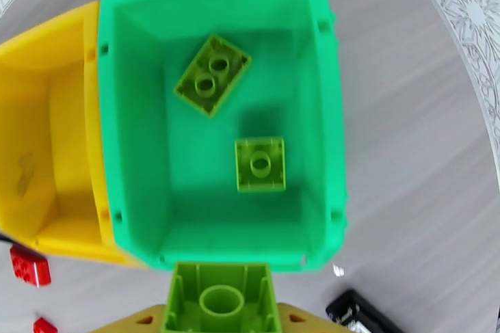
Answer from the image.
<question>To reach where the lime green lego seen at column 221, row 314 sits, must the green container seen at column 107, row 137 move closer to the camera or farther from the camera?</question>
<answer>closer</answer>
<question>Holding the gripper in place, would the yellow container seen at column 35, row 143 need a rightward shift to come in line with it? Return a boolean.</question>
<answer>true</answer>
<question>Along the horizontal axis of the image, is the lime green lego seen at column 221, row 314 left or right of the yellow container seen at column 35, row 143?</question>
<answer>right</answer>
